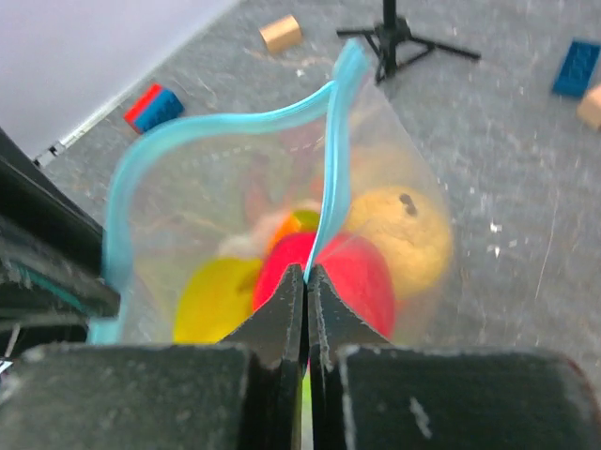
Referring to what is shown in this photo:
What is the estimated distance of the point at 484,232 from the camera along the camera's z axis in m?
0.399

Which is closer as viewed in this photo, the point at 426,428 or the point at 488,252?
the point at 426,428

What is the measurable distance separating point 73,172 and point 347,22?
0.425 m

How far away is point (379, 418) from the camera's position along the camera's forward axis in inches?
1.18

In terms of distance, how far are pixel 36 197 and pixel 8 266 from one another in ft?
0.100

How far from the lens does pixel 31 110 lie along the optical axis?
0.591 metres

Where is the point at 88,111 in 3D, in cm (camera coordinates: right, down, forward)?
(-32.0, -17.3, 62.0)

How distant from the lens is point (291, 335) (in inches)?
3.30

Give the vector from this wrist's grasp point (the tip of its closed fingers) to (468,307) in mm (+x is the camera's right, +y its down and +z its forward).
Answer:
(154, 60, 223)

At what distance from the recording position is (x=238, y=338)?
0.269 feet

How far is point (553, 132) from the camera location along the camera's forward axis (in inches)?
16.83

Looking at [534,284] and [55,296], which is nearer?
[55,296]

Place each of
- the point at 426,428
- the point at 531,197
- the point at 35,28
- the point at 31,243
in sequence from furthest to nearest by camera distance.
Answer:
1. the point at 35,28
2. the point at 531,197
3. the point at 31,243
4. the point at 426,428

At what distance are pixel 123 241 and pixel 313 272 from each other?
8.9cm

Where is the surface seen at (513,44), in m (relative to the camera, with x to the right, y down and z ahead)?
(0.261, -0.221, 0.487)

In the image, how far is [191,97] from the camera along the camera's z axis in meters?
0.561

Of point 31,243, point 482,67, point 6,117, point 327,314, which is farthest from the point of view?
point 6,117

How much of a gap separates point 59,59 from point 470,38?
21.98 inches

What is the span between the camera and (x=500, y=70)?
47.5 cm

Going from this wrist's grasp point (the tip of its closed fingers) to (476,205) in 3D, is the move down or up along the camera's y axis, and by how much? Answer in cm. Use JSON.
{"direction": "up", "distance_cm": 3.7}

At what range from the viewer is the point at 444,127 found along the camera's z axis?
1.502ft

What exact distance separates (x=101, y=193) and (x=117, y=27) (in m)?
0.265

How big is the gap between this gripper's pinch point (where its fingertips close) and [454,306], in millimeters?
274

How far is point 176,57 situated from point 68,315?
21.28 inches

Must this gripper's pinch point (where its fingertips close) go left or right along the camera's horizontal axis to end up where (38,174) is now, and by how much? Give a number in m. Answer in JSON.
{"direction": "left", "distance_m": 0.101}

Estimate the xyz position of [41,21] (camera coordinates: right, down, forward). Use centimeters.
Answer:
(-33.7, -26.6, 53.5)

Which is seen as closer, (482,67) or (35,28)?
(482,67)
